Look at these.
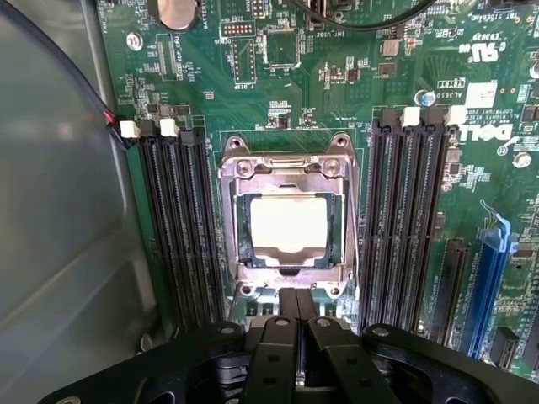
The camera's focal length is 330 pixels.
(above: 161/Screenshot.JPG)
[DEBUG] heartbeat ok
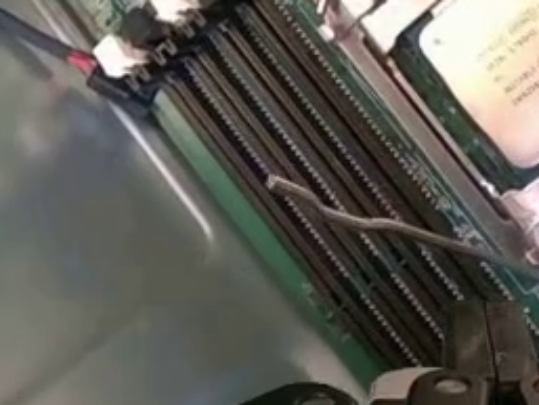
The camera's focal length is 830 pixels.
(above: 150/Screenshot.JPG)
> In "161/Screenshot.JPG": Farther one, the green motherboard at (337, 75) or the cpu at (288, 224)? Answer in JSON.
{"answer": "cpu"}
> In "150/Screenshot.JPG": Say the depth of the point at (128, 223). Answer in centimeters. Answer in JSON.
{"answer_cm": 19.8}
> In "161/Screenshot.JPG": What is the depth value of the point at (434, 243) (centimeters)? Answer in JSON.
{"answer_cm": 19.2}
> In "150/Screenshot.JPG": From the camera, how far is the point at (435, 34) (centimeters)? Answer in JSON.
{"answer_cm": 17.3}
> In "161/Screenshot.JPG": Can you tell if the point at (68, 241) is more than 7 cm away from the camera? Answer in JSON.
{"answer": true}
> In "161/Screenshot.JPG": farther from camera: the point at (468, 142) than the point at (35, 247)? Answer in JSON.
{"answer": true}
